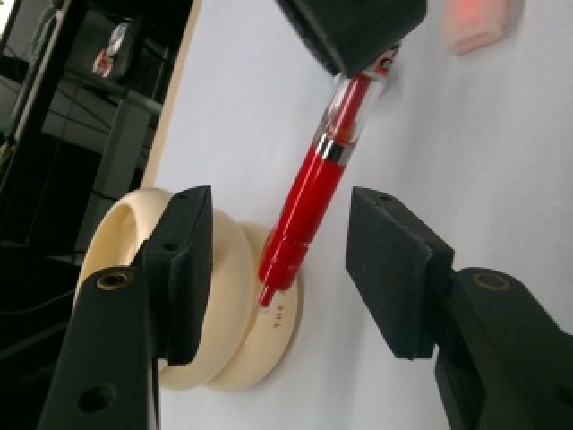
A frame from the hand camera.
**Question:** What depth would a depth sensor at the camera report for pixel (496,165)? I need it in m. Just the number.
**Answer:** 0.167

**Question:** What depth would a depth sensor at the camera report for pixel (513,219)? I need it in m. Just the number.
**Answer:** 0.157

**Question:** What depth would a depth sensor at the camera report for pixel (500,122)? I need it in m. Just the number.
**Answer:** 0.172

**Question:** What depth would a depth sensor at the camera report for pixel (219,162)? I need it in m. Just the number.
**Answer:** 0.338

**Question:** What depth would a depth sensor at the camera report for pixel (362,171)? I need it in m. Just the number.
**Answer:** 0.219

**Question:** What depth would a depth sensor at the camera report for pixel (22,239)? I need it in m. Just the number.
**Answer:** 1.381

